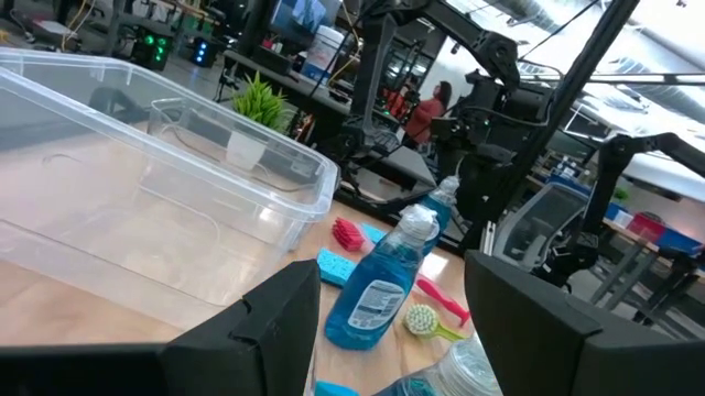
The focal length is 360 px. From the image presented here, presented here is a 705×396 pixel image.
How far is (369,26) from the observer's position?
26.86 inches

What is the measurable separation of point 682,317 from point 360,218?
3726 mm

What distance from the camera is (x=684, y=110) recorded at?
4.32 m

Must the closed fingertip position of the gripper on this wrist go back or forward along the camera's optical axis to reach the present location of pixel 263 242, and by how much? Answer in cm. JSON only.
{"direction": "forward", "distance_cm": 14.8}

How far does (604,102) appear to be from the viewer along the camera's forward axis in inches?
184.60

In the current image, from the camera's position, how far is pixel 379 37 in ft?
2.23

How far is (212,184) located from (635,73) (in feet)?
17.89

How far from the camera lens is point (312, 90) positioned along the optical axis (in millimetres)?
1183

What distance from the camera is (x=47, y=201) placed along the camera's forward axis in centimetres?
25.5

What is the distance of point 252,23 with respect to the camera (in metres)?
1.14

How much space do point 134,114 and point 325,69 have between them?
1.08 m

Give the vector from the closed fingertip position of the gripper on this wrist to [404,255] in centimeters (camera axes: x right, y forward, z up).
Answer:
(3.7, 23.1, -3.2)

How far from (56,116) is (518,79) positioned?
628 mm

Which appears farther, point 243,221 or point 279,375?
point 243,221

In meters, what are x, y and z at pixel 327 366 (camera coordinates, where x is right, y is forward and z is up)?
(-0.026, 0.332, -0.154)

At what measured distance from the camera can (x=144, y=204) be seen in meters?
0.25

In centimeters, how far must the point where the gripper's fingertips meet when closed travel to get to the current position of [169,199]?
19.7

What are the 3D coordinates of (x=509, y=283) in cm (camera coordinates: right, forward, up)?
(3.5, 8.0, -1.8)

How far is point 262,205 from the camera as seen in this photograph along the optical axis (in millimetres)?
236

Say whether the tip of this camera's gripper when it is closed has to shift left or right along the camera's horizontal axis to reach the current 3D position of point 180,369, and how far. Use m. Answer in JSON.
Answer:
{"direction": "left", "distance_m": 0.029}

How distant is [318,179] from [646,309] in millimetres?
4325

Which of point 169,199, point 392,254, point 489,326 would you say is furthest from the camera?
point 392,254

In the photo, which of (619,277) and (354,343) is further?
(619,277)

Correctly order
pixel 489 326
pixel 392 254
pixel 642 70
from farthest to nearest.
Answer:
pixel 642 70, pixel 392 254, pixel 489 326

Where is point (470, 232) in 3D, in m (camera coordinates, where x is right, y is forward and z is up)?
(0.266, 0.821, -0.070)

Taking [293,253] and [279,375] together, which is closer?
[279,375]

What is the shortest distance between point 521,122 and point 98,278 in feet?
2.10
